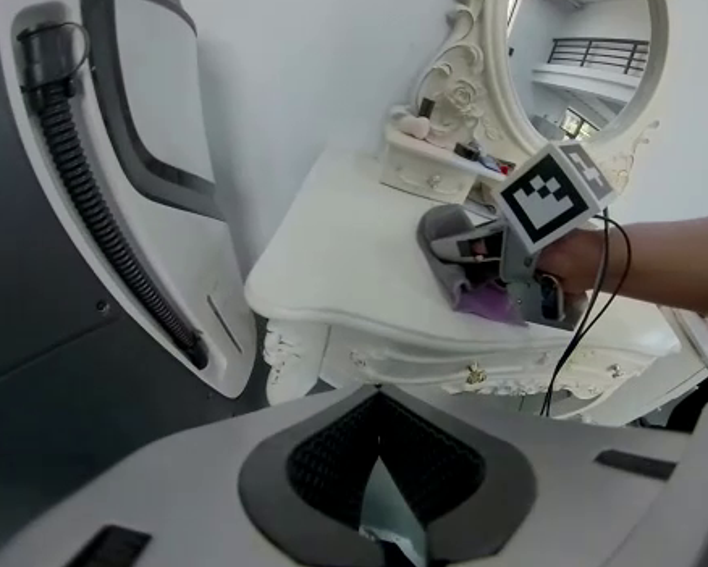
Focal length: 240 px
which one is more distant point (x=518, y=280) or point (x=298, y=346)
point (x=298, y=346)
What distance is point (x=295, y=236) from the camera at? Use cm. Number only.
28
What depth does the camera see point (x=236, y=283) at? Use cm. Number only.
54
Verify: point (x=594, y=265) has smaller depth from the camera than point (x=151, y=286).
Yes.
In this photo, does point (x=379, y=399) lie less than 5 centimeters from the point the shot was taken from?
No.
